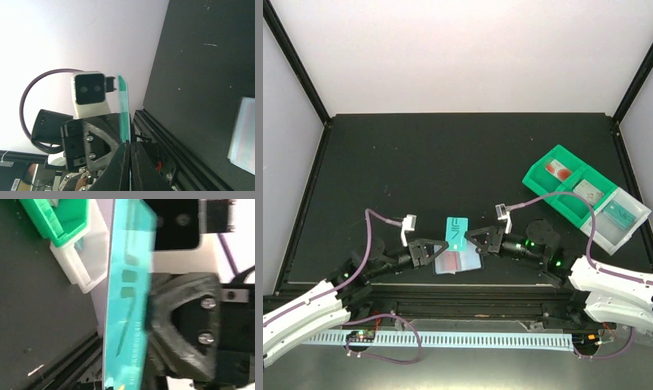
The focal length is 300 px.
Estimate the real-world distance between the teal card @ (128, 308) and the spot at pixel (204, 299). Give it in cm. Roughly 7.5 cm
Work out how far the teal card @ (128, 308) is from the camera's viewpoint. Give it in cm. Roughly 11.3 cm
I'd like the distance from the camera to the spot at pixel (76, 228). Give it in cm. Roughly 50.8 cm
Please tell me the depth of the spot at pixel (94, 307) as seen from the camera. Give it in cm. Roughly 70.3 cm
